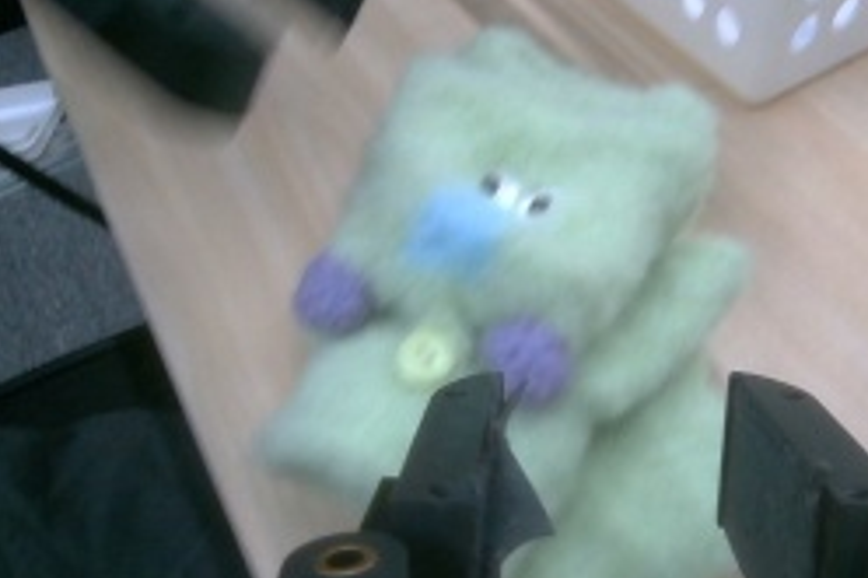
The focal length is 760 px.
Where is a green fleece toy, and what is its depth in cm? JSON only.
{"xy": [512, 264], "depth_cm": 13.7}
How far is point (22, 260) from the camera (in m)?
0.994
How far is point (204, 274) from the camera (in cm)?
20.5
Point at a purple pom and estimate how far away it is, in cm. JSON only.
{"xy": [330, 299], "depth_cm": 14.5}
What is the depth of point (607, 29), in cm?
24.4
